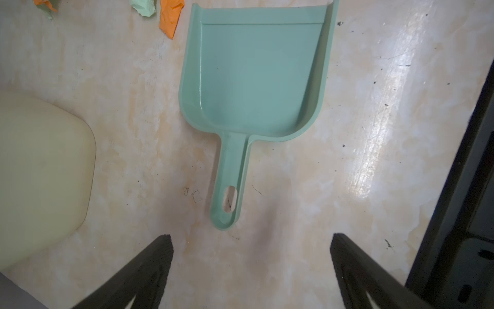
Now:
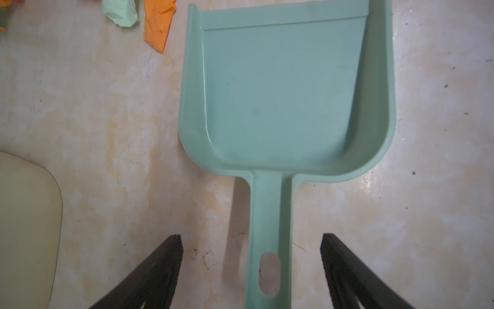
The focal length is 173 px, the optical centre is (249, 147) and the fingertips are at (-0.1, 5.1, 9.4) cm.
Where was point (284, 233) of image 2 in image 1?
[241, 174]
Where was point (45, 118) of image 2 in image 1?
[85, 82]
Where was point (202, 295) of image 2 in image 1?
[190, 220]
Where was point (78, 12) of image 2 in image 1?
[111, 0]
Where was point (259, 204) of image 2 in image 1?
[228, 154]
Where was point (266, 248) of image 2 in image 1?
[229, 183]
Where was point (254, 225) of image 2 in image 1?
[222, 167]
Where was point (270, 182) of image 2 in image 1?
[237, 140]
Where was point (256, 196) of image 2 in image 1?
[227, 149]
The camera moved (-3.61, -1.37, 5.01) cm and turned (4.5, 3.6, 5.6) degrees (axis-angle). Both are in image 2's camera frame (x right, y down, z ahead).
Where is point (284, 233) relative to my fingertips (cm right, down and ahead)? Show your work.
Same point in image 1: (241, 174)
Lens distortion: small
With the camera's turn undone = (241, 174) rotated by (-4.5, -3.6, -5.6) degrees = (233, 189)
Parallax in x = 233 - 284 = -51 px
Pixels from centre = 233 - 249 = -16 px
Depth = (focal length * move right - pixels from centre * move ahead) / parallax = (173 * (-3.61) - (-16) * 5.01) / (-51) = (-624.53 - (-80.16)) / (-51) = -544.37 / (-51) = 10.7 cm
Right of the camera ≈ 2.2 cm
Down from the camera ≈ 5.0 cm
Offset = (right, down, depth) - fingertips = (2.2, 5.0, 10.7) - (-0.1, 5.1, 9.4) = (2.3, -0.1, 1.3) cm
Between the fingers? maybe
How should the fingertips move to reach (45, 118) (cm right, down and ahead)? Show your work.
Same point in image 1: (85, 82)
Lens distortion: small
With the camera's turn undone = (85, 82) rotated by (-4.5, -3.6, -5.6) degrees = (62, 111)
Parallax in x = 62 - 45 = 17 px
Pixels from centre = 62 - 249 = -187 px
Depth = (focal length * move right - pixels from centre * move ahead) / parallax = (173 * (-3.61) - (-187) * 5.01) / 17 = (-624.53 - (-936.87)) / 17 = 312.34 / 17 = 18.4 cm
Right of the camera ≈ -21.8 cm
Down from the camera ≈ -2.9 cm
Offset = (right, down, depth) - fingertips = (-21.8, -2.9, 18.4) - (-0.1, 5.1, 9.4) = (-21.7, -8.0, 9.0) cm
Between the fingers? no
